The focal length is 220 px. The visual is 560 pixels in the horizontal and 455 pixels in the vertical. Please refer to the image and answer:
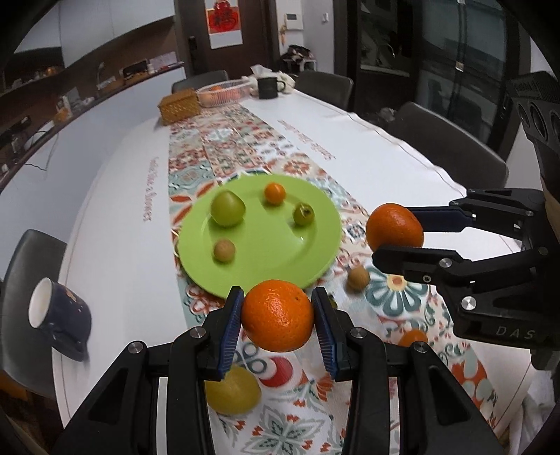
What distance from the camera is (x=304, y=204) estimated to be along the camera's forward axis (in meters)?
0.282

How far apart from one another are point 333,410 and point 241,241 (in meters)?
0.229

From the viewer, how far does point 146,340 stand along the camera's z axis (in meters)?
0.202

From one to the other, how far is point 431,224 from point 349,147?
0.381 metres

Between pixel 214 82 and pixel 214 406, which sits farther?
pixel 214 82

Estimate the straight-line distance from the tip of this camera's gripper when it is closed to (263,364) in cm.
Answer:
10.8

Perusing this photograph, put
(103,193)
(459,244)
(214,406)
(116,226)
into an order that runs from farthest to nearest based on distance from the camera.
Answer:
(103,193), (116,226), (459,244), (214,406)

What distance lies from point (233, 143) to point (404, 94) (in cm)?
249.5

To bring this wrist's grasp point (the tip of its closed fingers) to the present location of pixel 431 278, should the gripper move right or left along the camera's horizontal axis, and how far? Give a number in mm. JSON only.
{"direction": "right", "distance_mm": 77}

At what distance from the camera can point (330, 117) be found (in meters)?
0.582

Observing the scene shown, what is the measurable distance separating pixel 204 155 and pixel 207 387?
1.526 feet

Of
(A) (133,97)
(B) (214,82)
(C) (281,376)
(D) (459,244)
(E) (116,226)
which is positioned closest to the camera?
(C) (281,376)

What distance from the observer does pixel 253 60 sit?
1.710m

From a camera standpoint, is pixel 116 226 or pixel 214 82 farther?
pixel 214 82

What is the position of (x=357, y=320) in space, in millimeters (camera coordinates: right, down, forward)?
(85, 89, 208)

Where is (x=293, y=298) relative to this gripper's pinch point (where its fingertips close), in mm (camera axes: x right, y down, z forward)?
(8, -5, -27)

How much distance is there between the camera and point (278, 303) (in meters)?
0.100

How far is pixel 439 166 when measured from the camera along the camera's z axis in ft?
1.322

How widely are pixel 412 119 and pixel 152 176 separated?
69.0 cm

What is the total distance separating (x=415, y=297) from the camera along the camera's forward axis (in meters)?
0.216

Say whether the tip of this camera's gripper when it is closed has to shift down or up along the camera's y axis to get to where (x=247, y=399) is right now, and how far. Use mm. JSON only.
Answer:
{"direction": "down", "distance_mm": 96}

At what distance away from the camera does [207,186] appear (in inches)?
14.85

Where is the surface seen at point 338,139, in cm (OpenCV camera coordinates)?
(14.8, -24.0, 47.4)

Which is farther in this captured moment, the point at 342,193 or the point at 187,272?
the point at 342,193

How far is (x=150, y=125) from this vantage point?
0.749m

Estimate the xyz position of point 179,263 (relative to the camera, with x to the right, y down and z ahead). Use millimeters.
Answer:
(-134, 34, 272)

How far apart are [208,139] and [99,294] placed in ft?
1.517
